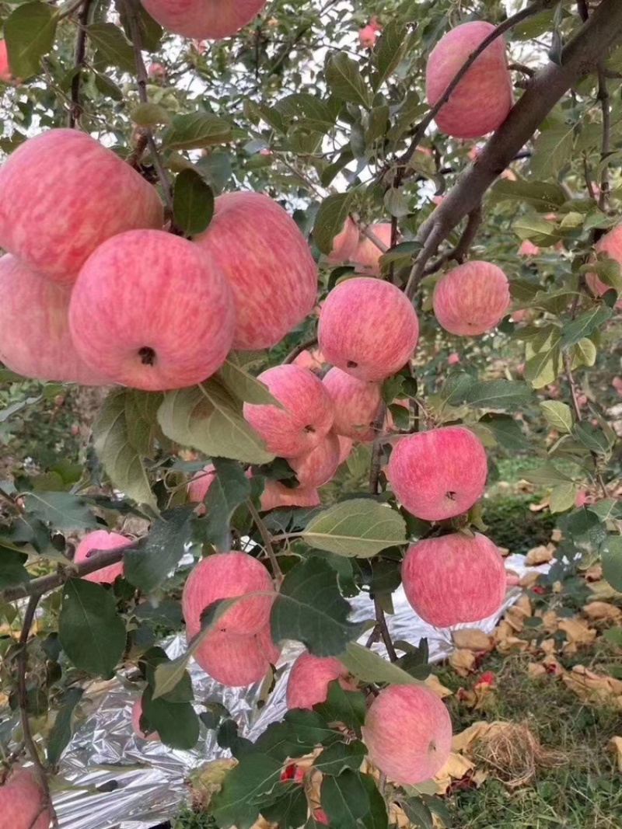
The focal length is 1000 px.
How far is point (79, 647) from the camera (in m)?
0.752
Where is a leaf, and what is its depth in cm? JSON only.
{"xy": [121, 449], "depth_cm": 59.5}
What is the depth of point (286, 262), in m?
0.562
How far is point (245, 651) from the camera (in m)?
0.752
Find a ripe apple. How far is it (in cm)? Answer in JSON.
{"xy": [152, 311], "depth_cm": 49.0}
